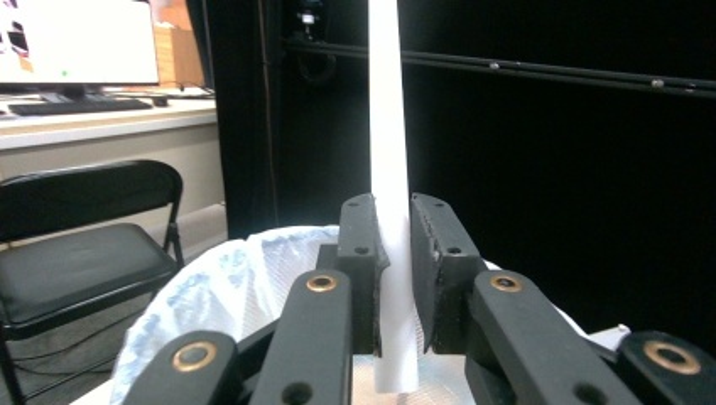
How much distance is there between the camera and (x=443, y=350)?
3.28 inches

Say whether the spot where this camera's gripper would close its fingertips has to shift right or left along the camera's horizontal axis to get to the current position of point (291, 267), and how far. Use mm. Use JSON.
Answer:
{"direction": "left", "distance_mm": 62}

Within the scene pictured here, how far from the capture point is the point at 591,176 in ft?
3.647

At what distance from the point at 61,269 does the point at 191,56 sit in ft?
5.596

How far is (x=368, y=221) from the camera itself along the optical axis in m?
0.091

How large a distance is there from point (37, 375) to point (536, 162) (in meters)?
1.717

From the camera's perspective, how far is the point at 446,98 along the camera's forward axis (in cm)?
128.1

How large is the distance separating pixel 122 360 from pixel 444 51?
1288 millimetres

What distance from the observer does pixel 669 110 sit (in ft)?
3.180

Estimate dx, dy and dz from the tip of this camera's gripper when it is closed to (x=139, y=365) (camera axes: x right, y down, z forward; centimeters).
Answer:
(-11.0, 6.7, 5.4)

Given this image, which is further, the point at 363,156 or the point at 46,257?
the point at 363,156

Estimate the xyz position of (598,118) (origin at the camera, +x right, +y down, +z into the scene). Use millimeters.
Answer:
(699, -244, 1058)

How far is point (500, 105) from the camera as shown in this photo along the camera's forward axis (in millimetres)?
1190

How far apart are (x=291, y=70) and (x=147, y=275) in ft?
3.347

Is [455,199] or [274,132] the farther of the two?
[274,132]

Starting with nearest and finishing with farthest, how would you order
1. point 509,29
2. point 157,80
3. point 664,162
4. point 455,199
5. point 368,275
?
point 368,275 → point 664,162 → point 509,29 → point 455,199 → point 157,80

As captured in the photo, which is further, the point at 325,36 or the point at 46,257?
the point at 325,36

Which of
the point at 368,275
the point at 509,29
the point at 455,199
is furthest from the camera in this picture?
the point at 455,199

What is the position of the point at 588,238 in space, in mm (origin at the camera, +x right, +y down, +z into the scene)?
(740, 116, 1171)

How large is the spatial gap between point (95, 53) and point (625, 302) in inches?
85.60

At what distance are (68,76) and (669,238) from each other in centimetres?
216.9

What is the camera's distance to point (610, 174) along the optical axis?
108.5 centimetres

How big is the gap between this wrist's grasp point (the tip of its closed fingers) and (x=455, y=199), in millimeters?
1317

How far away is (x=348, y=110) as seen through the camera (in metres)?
1.530

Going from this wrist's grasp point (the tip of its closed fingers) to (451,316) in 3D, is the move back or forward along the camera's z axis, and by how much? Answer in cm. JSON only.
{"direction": "back", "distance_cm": 3.3}

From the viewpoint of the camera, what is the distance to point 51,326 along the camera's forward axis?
2.888 ft

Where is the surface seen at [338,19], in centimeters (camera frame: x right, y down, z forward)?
(-7.7, -71.4, 142.0)
